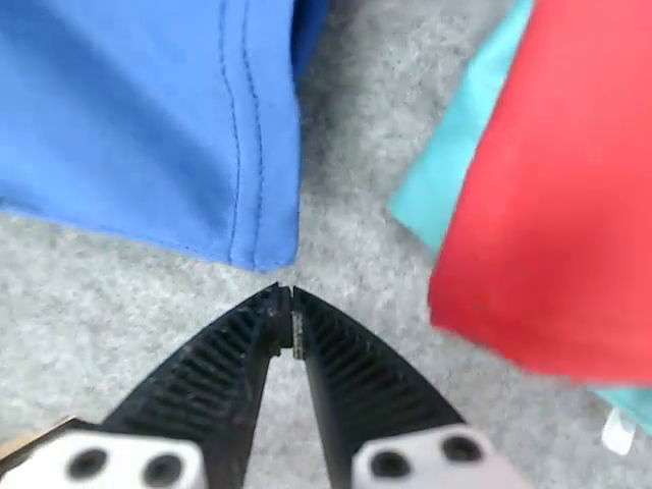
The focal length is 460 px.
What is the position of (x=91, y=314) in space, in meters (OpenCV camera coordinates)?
(-0.086, 0.028, 0.175)

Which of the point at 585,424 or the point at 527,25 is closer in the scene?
the point at 527,25

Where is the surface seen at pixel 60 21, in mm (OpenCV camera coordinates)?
(-70, -58, 125)

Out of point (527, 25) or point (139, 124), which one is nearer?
point (527, 25)

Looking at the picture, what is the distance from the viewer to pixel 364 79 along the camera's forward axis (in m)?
0.130

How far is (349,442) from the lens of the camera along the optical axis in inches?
3.20

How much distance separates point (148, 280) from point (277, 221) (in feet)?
0.194

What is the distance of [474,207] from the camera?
0.089 metres

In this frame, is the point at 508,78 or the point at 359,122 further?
the point at 359,122

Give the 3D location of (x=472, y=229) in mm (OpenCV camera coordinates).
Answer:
(29, -2, 89)

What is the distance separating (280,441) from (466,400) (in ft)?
0.261

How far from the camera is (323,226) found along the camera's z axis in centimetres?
15.2

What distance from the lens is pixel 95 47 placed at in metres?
0.127

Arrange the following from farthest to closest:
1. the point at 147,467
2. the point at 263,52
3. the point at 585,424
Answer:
the point at 585,424 > the point at 263,52 > the point at 147,467

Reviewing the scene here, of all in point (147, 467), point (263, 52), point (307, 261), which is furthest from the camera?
point (307, 261)

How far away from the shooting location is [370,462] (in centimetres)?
7.4

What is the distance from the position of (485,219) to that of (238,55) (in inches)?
2.98

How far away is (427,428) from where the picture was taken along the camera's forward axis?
0.083 metres

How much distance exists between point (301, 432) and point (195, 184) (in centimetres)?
11.7

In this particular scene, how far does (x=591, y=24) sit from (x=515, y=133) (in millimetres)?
21

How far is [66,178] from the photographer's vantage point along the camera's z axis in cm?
13.9

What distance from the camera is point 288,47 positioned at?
11.6 centimetres
